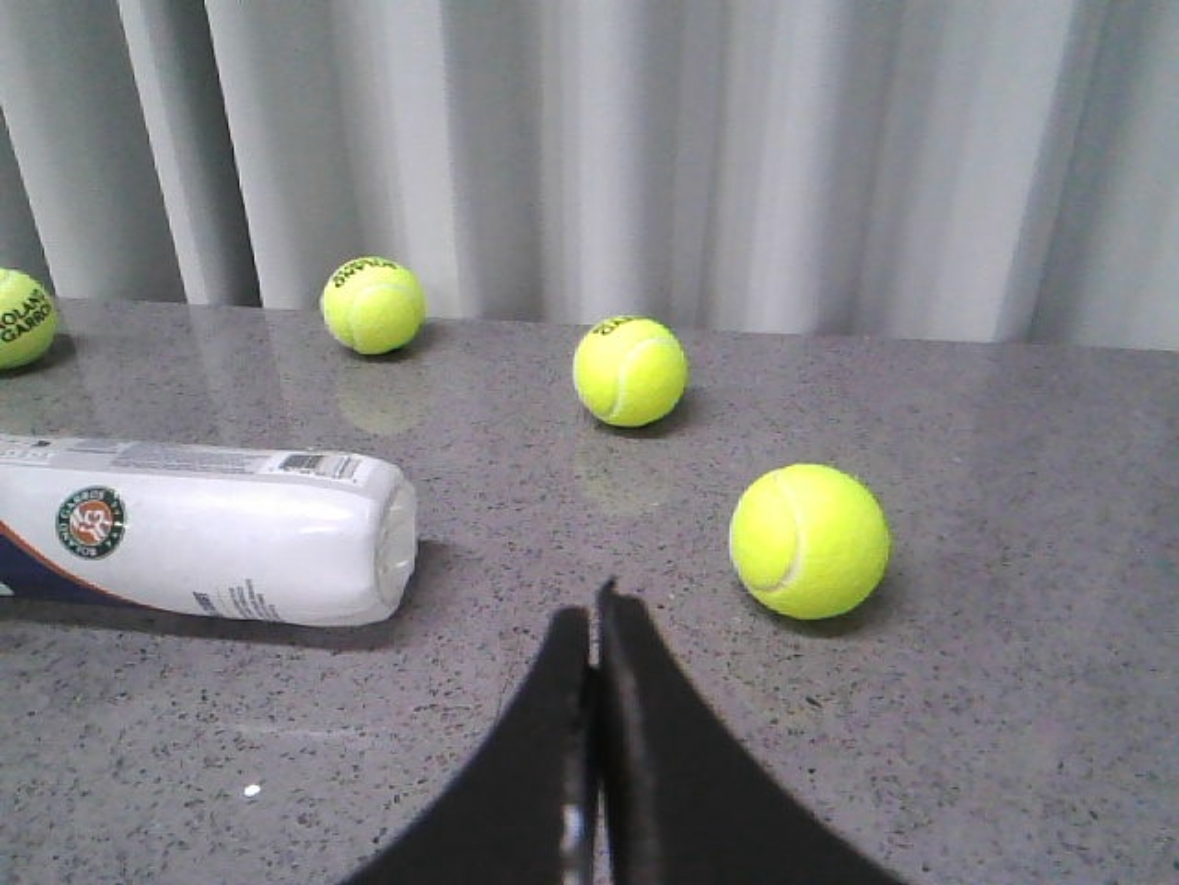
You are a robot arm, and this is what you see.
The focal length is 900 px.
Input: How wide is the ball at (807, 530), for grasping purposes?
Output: About 65 mm.
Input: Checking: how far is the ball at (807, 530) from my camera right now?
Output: About 365 mm.
